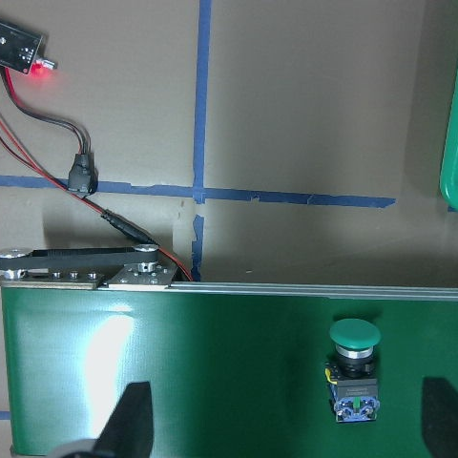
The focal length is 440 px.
<question>Give me the longest visible dimension of the green button at (351, 333). (in mm)</question>
<answer>about 39 millimeters</answer>
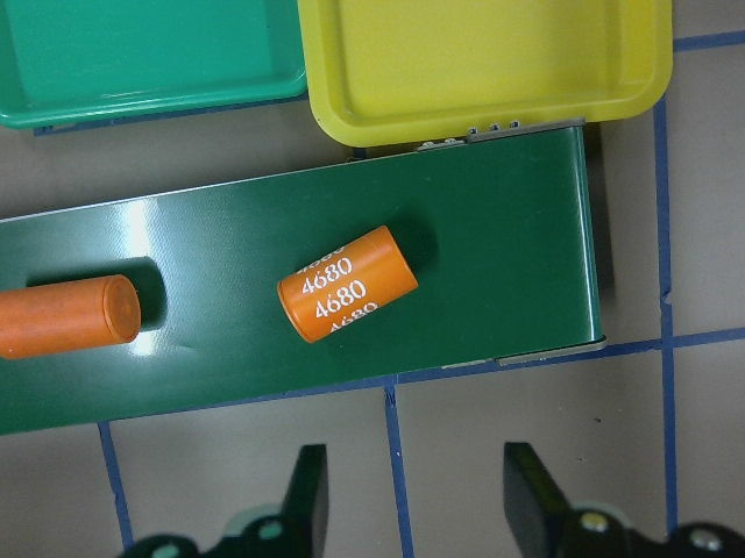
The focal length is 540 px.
<question>Give me the longest visible dimension of the orange cylinder at (363, 276). (in mm)</question>
<answer>about 81 millimeters</answer>
